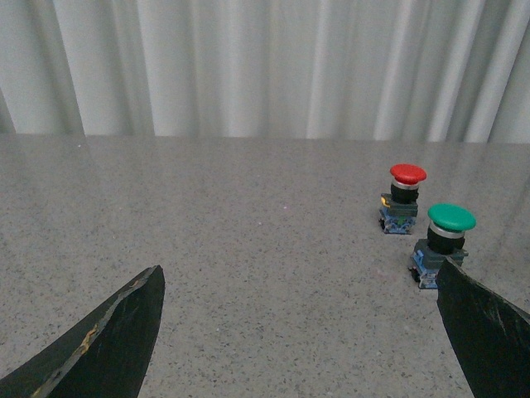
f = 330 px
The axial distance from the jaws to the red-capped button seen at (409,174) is 25 cm.
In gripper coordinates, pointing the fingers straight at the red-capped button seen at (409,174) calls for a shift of 15 cm right and 8 cm down.
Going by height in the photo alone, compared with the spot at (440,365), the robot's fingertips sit higher.
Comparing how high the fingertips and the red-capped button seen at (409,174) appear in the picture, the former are lower.
